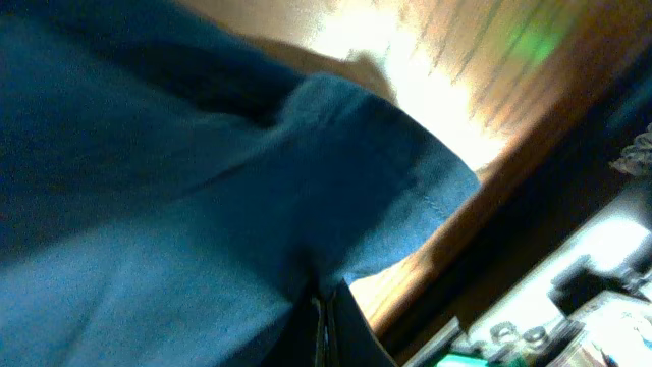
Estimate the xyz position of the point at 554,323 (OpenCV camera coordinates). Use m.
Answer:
(0.090, 0.055, 0.127)

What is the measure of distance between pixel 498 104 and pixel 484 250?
0.062 m

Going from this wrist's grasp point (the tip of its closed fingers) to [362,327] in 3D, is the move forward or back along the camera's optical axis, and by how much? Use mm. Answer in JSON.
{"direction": "back", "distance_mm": 28}

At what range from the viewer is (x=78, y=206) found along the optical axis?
100 millimetres

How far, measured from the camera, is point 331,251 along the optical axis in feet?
0.381

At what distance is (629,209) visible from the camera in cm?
9.2

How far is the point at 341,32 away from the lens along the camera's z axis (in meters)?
0.083

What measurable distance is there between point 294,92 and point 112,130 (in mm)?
51

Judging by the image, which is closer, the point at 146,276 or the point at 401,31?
the point at 401,31

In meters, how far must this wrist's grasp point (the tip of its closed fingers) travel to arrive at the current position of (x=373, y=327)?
0.085

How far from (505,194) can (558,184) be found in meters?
0.018

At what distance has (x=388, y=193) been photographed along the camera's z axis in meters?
0.108

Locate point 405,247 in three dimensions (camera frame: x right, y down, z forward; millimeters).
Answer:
(30, 24, 120)

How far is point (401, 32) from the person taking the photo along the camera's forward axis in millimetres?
85

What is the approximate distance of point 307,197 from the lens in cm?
10.9

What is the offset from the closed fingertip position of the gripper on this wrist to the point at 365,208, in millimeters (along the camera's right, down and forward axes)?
(14, -26, 16)

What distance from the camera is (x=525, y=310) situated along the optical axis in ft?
0.384

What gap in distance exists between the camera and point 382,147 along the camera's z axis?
0.333 ft

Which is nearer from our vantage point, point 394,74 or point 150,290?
point 394,74

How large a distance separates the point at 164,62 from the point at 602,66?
0.126 m

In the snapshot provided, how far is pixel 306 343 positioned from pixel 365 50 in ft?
0.231

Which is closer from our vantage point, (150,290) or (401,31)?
(401,31)

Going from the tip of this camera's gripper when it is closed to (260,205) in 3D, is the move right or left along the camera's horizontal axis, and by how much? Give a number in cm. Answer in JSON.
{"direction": "left", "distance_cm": 2.1}

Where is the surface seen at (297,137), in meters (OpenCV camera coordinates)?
(-0.007, -0.013, 0.098)

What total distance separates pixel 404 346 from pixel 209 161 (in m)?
0.129
